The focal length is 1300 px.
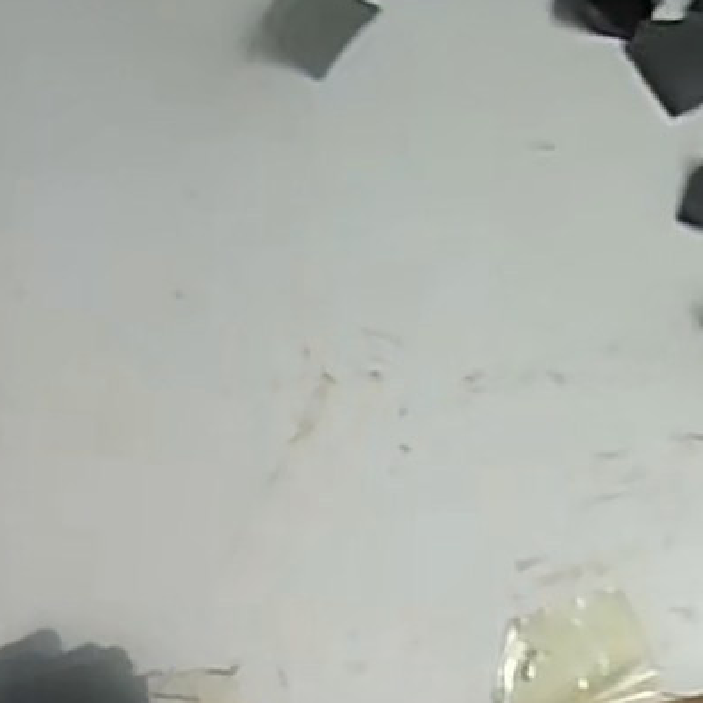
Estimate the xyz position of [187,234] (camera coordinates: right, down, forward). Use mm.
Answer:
(-64, -45, 509)

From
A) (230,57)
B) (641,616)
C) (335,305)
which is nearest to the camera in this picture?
(641,616)

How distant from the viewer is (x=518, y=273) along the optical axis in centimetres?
49.7

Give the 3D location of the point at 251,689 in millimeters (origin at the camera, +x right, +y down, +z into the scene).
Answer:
(-31, 107, 404)

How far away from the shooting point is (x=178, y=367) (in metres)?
0.476

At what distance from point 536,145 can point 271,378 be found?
0.495 ft

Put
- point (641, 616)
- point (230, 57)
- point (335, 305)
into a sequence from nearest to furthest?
1. point (641, 616)
2. point (335, 305)
3. point (230, 57)

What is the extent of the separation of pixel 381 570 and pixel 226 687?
0.065 metres

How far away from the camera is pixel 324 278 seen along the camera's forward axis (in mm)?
493

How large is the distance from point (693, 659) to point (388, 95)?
26.1 centimetres

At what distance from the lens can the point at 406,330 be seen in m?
0.482

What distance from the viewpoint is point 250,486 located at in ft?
1.462

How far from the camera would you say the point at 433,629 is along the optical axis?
418mm

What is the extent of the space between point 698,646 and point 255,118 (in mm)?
271

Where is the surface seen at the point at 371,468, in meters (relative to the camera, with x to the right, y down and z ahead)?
(0.007, 0.041, 0.450)

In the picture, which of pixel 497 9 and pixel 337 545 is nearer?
pixel 337 545

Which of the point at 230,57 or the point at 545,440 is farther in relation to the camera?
the point at 230,57

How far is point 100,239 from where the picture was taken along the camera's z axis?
0.510 meters

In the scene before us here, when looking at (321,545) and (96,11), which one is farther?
(96,11)

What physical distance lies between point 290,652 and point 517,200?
204mm

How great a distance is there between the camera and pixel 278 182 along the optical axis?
519mm

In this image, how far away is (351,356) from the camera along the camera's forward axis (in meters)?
0.475

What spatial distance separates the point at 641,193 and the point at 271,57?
0.162m
